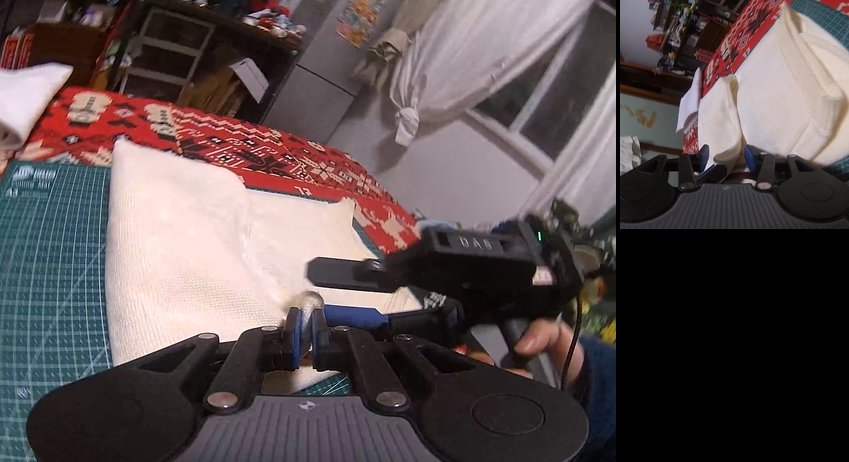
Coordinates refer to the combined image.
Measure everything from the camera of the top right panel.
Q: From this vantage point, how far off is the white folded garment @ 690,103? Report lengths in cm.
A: Around 49.6cm.
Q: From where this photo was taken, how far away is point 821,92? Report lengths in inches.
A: The depth is 3.8in.
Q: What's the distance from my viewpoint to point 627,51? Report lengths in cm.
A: That's 170.1cm.
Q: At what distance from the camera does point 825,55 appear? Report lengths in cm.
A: That's 9.4cm.
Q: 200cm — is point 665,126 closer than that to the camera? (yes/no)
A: Yes
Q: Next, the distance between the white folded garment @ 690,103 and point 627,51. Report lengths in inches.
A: Estimated: 101.3in.
